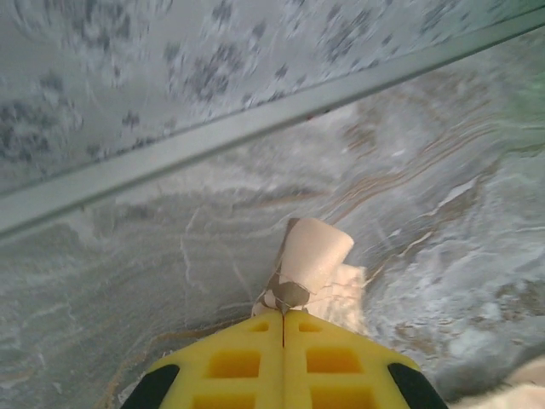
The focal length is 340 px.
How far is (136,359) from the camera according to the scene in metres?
0.175

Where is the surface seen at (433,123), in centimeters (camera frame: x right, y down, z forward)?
(13.9, -7.2, 29.5)

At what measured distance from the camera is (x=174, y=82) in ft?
0.648

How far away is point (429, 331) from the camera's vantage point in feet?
0.729

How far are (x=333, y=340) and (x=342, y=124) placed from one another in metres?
0.221

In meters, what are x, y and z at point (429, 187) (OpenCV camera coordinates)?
(0.123, -0.014, 0.267)

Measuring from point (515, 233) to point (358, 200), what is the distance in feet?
0.466

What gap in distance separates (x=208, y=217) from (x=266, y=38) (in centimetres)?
11.8

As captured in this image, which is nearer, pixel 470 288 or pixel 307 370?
pixel 307 370

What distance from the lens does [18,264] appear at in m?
0.177

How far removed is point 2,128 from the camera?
0.160 meters

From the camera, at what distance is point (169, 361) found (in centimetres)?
6.5

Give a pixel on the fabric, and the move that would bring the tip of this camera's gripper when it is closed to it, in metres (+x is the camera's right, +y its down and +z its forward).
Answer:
[308,266], offset (0.008, -0.018, 0.000)

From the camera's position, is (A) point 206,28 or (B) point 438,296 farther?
(B) point 438,296

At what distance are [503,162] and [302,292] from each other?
29.4cm

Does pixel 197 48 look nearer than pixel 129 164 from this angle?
Yes

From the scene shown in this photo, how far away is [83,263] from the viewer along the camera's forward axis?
0.607 ft

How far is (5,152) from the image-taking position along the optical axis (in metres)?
0.173
